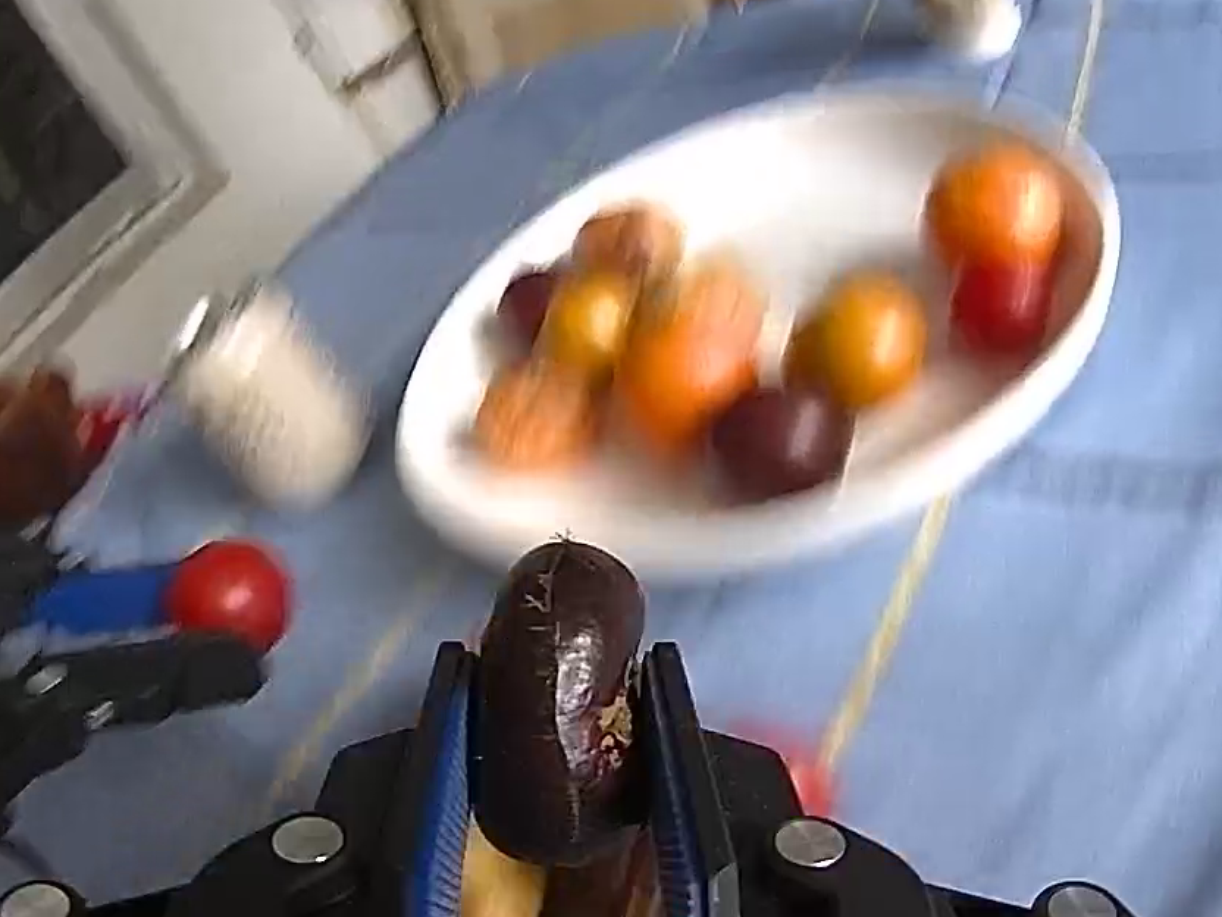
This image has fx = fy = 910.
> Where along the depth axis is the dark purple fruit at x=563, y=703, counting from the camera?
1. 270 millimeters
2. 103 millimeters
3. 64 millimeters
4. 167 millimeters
2.
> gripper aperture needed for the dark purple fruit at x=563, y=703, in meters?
0.020 meters
